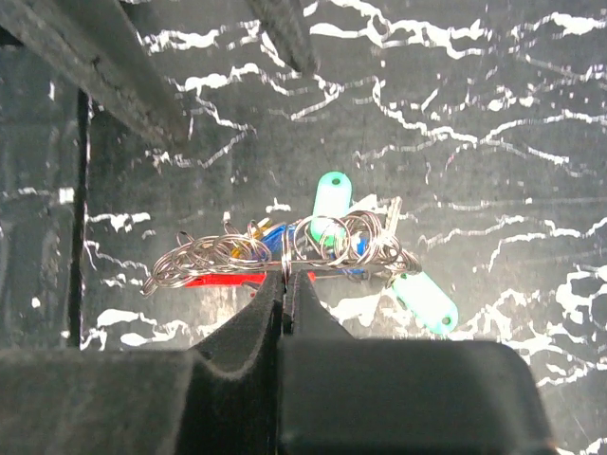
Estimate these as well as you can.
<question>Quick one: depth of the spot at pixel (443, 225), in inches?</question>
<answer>10.5 in, roughly.</answer>
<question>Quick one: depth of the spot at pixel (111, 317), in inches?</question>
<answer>10.5 in, roughly.</answer>
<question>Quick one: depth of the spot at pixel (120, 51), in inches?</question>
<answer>3.4 in, roughly.</answer>
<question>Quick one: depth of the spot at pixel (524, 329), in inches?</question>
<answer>10.0 in, roughly.</answer>
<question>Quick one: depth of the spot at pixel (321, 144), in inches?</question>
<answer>11.0 in, roughly.</answer>
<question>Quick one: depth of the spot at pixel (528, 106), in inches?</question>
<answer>10.9 in, roughly.</answer>
